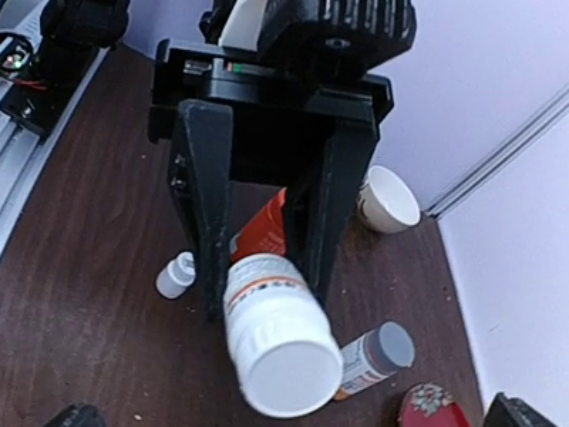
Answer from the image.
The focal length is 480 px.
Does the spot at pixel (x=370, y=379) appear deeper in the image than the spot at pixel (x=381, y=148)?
no
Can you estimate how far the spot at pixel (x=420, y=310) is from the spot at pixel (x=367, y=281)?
roughly 11.4 cm
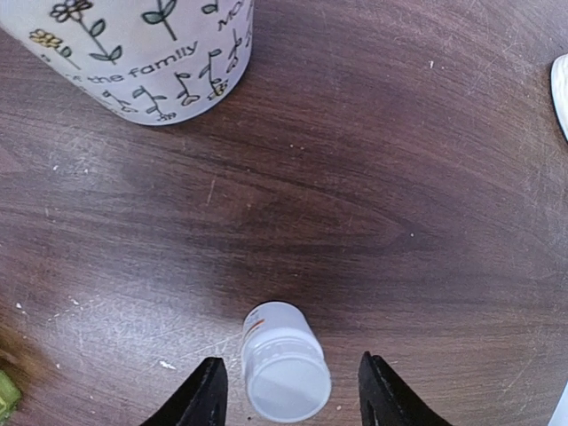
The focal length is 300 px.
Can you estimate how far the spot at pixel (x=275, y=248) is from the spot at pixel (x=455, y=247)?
roughly 10.6 cm
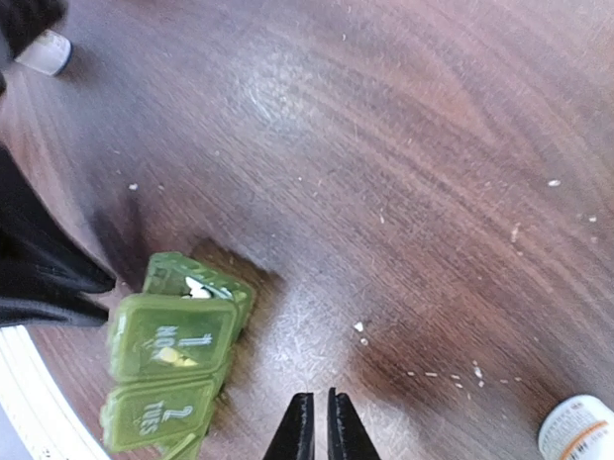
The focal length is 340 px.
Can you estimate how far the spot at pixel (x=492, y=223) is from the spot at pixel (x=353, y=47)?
roughly 8.6 cm
